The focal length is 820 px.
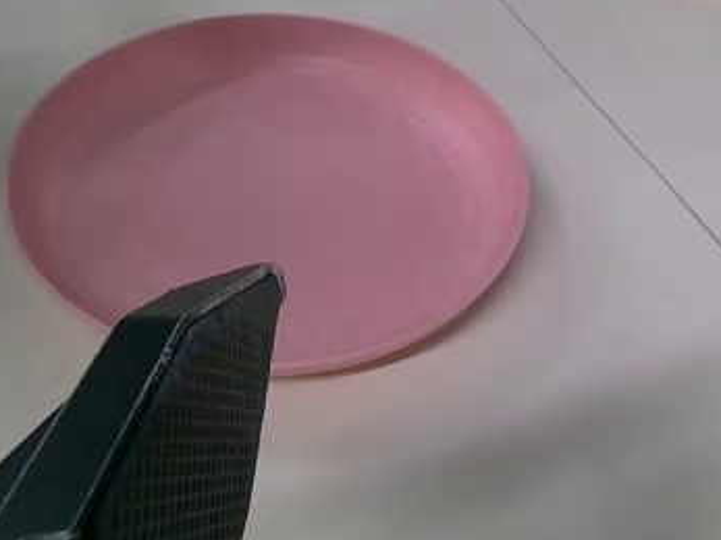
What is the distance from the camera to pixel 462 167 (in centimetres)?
34.3

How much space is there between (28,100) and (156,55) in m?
0.056

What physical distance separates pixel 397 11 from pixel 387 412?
24.8 centimetres

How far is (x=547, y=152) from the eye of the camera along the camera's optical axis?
36.8 cm

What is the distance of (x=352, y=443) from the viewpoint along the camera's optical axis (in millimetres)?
258

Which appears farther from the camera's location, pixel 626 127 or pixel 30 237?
pixel 626 127

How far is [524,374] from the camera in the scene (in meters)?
0.282

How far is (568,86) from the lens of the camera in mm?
405

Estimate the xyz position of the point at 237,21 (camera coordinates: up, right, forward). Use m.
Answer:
(0.110, -0.053, 0.366)

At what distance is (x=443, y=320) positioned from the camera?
0.280 m

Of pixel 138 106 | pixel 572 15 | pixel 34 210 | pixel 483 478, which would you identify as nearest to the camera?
pixel 483 478

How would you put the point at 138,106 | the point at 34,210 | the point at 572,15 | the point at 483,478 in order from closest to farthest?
the point at 483,478 → the point at 34,210 → the point at 138,106 → the point at 572,15

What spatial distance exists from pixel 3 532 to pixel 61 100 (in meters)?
0.296

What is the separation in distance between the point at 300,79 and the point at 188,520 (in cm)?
31.8

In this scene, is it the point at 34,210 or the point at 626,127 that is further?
the point at 626,127

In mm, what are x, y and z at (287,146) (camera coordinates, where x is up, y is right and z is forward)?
(52, -30, 347)

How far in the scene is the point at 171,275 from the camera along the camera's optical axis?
295 millimetres

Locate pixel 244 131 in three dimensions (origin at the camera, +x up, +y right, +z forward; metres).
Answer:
(0.059, -0.048, 0.351)

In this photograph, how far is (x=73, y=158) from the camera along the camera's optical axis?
32.6cm

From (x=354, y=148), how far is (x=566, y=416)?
14.6cm

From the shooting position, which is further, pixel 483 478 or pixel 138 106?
pixel 138 106

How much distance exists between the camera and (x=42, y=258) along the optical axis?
288 millimetres

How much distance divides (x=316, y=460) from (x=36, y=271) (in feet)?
0.359
